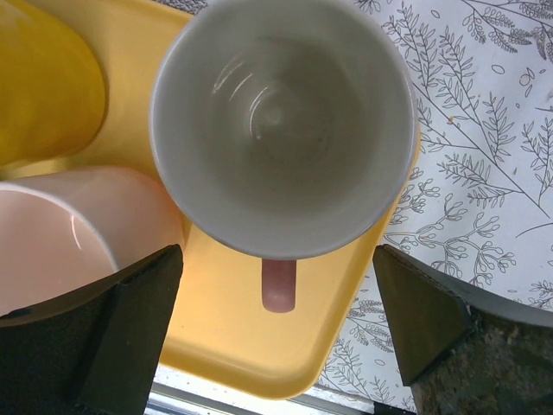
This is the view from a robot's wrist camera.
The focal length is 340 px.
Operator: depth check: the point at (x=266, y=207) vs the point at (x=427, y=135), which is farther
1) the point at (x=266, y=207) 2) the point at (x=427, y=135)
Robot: 2)
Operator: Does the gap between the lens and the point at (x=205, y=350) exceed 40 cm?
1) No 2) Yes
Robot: 1)
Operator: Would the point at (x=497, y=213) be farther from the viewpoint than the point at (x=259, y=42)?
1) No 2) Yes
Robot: 2)
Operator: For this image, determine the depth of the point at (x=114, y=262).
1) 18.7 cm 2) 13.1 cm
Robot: 2)
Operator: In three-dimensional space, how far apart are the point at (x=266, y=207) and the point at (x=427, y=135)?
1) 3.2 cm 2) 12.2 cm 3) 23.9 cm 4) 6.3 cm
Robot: 2)
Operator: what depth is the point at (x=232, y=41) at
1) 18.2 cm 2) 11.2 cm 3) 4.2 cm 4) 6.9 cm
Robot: 2)
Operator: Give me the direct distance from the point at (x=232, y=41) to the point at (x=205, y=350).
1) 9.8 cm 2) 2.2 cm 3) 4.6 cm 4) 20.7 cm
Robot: 4)
